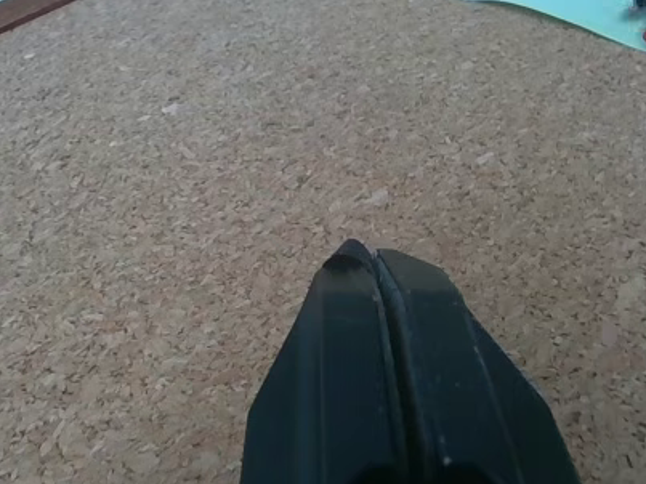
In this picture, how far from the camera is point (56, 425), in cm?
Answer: 10.1 cm.
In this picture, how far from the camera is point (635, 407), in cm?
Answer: 9.4 cm.
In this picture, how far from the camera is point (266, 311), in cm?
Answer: 11.2 cm.
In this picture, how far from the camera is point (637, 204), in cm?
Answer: 12.1 cm.
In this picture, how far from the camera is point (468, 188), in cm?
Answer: 12.8 cm.
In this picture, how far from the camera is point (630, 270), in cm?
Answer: 11.1 cm.
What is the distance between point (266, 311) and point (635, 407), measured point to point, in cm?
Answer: 6.1 cm.
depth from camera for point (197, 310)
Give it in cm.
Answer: 11.4 cm.
